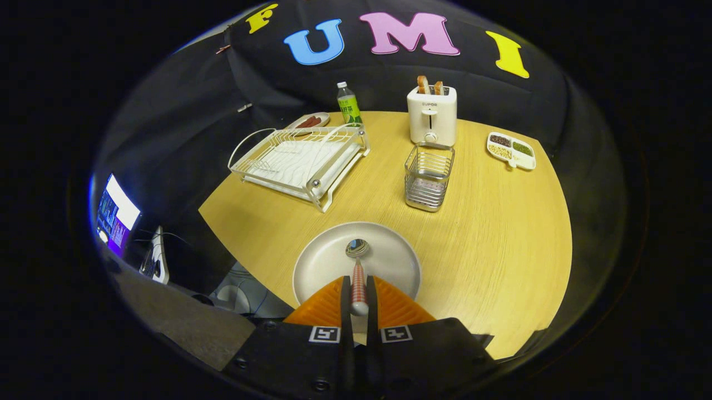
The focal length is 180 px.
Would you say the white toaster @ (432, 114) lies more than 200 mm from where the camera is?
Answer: Yes
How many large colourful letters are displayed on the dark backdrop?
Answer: There are four large letters on the backdrop.
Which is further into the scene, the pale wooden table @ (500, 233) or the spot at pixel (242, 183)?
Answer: The spot at pixel (242, 183)
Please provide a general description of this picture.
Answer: A fisheye view shows a gripper holding a utensil over a round pale plate on a light wooden table, with a white rack, a bottle, a wire basket, a white toaster and a divided dish of food beyond it, and large colourful letters on a dark backdrop.
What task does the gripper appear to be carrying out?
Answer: The gripper appears to be placing a utensil on the round plate or picking it up from there.
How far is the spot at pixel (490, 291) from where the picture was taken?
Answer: Approx. 187 mm
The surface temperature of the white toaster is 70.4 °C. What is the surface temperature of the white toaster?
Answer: The surface temperature of the white toaster is 70.4 °C.
